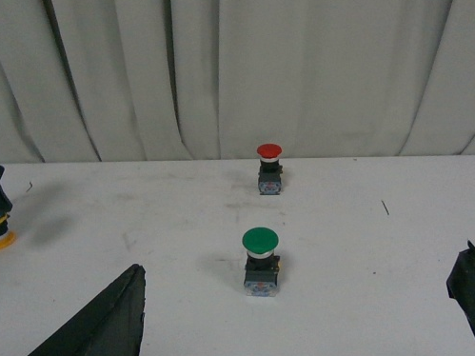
Would a 9 cm slot accommodate the green button seen at (259, 240) widthwise? Reply YES or NO.
YES.
closer one? the red-capped button seen at (267, 151) / the green button seen at (259, 240)
green button
